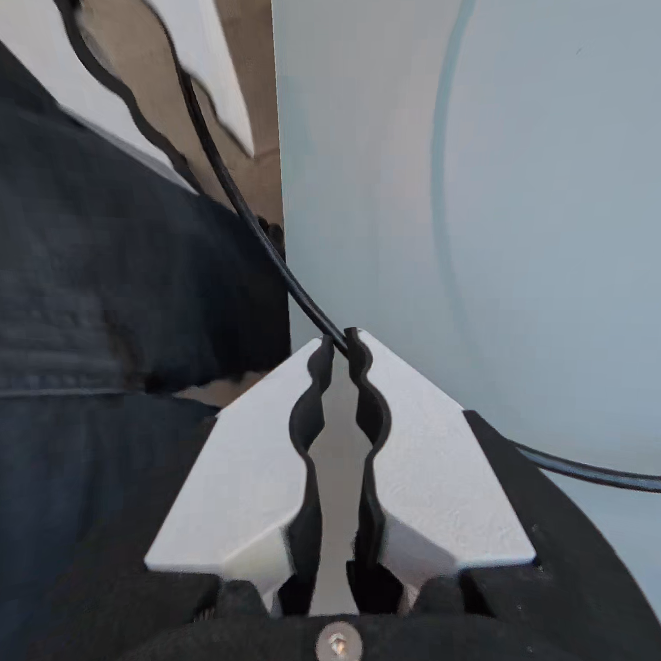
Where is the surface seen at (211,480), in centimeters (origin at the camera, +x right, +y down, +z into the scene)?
(-2.4, 3.1, 7.7)

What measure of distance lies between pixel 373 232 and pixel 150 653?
18.1 cm

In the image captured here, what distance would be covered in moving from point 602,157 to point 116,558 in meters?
0.208

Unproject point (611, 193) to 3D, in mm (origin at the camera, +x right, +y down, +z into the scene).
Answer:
(114, -53, 163)

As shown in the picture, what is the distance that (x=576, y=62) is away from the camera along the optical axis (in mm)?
174

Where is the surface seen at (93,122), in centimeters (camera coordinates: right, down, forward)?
(-9.8, -8.4, 18.0)

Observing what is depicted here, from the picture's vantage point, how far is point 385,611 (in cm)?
17.5

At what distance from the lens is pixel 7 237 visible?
199 mm

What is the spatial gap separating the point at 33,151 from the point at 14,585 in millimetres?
214

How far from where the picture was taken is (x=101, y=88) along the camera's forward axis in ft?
0.569

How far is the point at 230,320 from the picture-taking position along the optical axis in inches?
13.76

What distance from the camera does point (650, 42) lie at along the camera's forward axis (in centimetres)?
16.4

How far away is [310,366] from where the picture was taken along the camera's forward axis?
115 mm

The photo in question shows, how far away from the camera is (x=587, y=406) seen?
15.6 cm

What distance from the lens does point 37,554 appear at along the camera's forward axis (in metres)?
0.185

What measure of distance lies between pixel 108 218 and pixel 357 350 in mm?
211

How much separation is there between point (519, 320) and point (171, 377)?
0.797 feet
